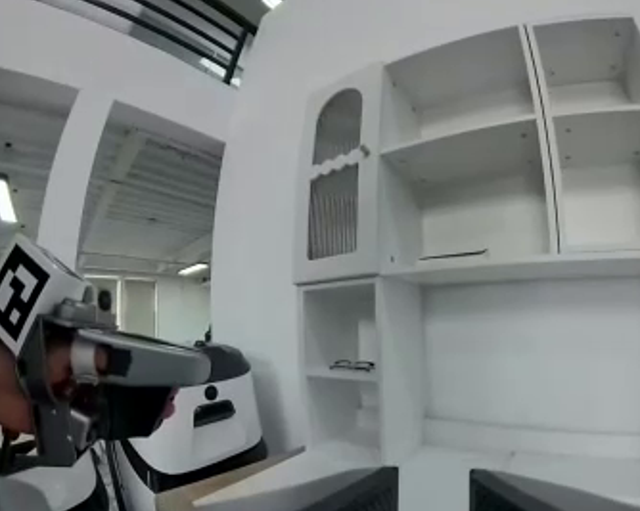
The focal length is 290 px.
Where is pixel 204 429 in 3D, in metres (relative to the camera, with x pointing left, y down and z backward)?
(0.455, 0.580, -0.956)

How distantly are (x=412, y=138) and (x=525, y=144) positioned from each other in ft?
1.30

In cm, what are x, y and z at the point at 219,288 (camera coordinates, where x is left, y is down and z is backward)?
(61.5, 18.0, -185.4)

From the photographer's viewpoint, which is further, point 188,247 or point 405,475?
point 188,247

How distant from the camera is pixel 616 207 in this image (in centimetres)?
50.3

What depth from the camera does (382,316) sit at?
680mm

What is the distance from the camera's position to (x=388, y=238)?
741 mm

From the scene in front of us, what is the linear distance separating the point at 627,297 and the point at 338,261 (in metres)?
0.77

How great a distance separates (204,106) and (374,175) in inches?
73.93

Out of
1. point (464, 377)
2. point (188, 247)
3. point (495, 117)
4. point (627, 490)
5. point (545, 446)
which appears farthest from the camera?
point (188, 247)

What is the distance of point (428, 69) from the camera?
32.07 inches

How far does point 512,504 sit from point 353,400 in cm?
99.5

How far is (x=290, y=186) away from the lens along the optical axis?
144.7 centimetres

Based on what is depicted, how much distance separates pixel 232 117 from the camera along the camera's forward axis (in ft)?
7.27

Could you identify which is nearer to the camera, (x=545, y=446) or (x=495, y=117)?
(x=545, y=446)

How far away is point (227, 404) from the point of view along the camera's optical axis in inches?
41.45

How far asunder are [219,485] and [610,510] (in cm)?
99.0

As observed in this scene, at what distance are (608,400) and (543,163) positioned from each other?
2.028ft

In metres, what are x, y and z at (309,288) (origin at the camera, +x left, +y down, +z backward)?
(0.032, 0.092, -0.863)

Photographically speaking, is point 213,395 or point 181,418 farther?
point 213,395

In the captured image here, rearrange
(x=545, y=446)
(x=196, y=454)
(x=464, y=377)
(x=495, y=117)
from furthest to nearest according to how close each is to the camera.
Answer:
(x=196, y=454) → (x=495, y=117) → (x=464, y=377) → (x=545, y=446)

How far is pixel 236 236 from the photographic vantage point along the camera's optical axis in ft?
5.79

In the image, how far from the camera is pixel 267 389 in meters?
1.36
